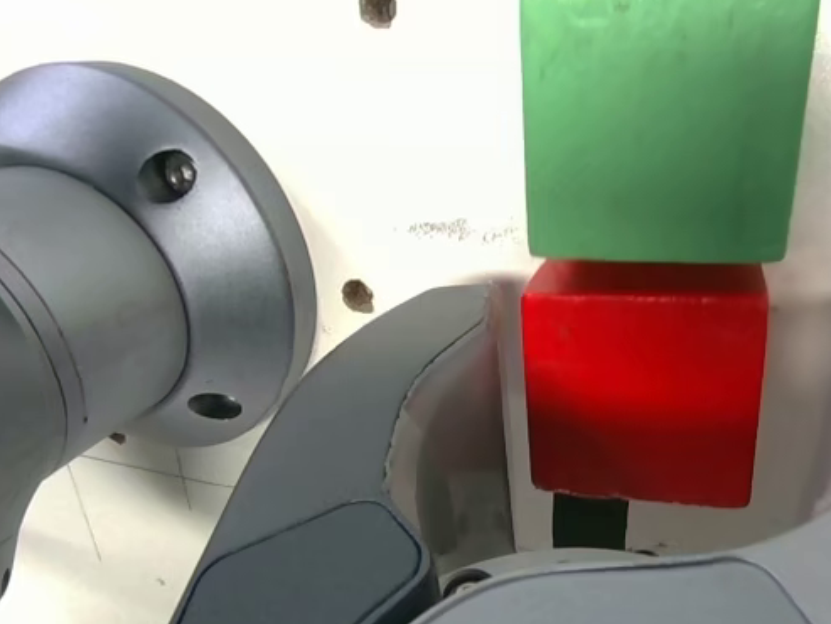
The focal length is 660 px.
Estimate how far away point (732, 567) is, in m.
0.06
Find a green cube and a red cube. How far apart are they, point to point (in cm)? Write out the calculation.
Green cube: at (666, 105), depth ≈ 9.2 cm
Red cube: at (643, 378), depth ≈ 10.9 cm
Offset across the image ≈ 3.9 cm
Depth offset = 10.9 - 9.2 = 1.7 cm
Straight-line distance = √(offset across the image² + depth offset²) = √(3.9² + 1.7²) = 4.3 cm
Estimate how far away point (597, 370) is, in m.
0.11
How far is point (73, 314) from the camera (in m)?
0.13
